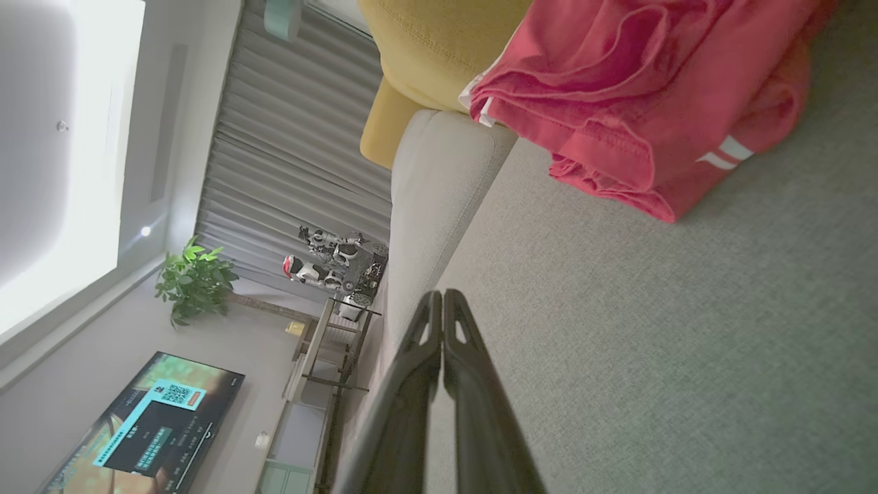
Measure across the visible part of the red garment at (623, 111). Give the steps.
Real size ≈ 16.2 cm
Edges: (470, 111), (801, 111)
Apparent size = 801 - 470 = 331 px
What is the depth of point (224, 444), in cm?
242.6
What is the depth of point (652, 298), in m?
0.168
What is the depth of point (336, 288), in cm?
387.4
